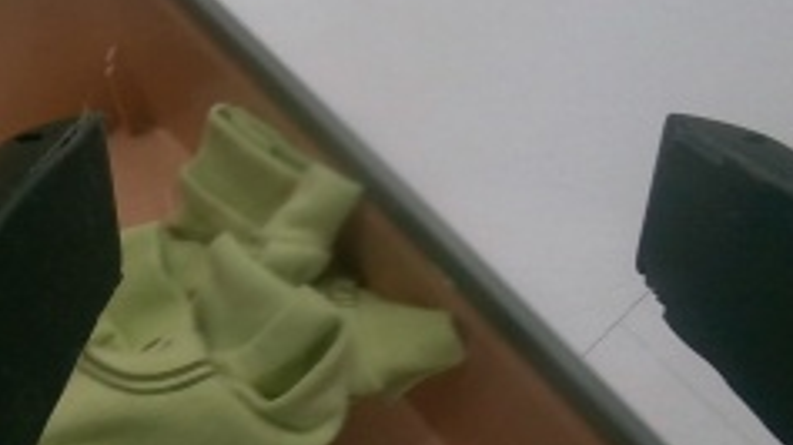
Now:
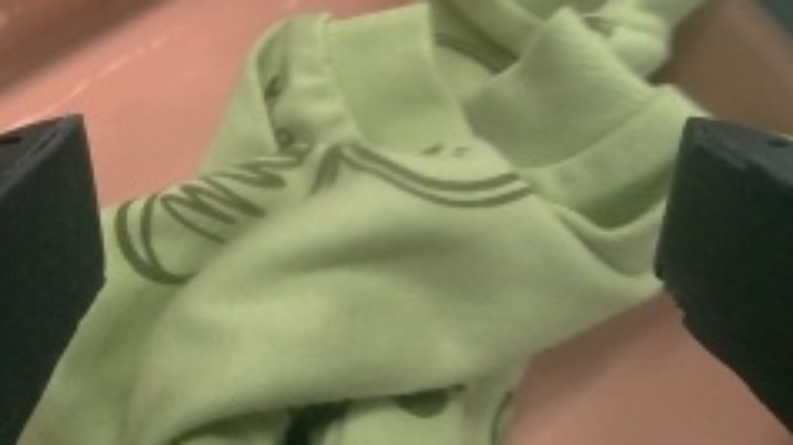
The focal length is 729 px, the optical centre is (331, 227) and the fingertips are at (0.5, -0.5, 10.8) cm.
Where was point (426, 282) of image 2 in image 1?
out of view
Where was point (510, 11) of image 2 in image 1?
[231, 217]
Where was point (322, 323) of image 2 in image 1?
out of view
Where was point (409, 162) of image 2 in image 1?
[117, 360]
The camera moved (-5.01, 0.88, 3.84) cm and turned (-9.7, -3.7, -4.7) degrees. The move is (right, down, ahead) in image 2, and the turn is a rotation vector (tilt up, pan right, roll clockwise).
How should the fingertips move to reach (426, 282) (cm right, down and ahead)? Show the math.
Same point in image 1: out of view, so can't triangulate
Depth by eye ≈ 12.1 cm
Right of the camera = (x - centre x) * depth / focal length = (426 - 331) * 12.1 / 729 = 1.6 cm
Down from the camera = (y - centre y) * depth / focal length = (282 - 227) * 12.1 / 729 = 0.9 cm
Offset = (right, down, depth) - fingertips = (1.6, 0.9, 12.1) - (0.5, -0.5, 10.8) = (1.1, 1.4, 1.3) cm
If I closed now, would that point be between the fingertips? maybe
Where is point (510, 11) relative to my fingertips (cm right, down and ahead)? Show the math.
Same point in image 1: (231, 217)
Lens distortion: small
With the camera's turn undone = (231, 217) rotated by (9.7, 3.7, 4.7) degrees = (284, 86)
Shift in x = 284 - 510 = -226 px
Pixels from centre = 284 - 331 = -47 px
Depth = (focal length * move right - pixels from centre * move ahead) / shift = (729 * (-5.01) - (-47) * 3.84) / (-226) = (-3652.29 - (-180.48)) / (-226) = -3471.81 / (-226) = 15.4 cm
Right of the camera = (x - centre x) * depth / focal length = (510 - 331) * 15.4 / 729 = 3.8 cm
Down from the camera = (y - centre y) * depth / focal length = (11 - 227) * 15.4 / 729 = -4.6 cm
Offset = (right, down, depth) - fingertips = (3.8, -4.6, 15.4) - (0.5, -0.5, 10.8) = (3.3, -4.1, 4.6) cm
If I closed now, would that point be between the fingertips? no
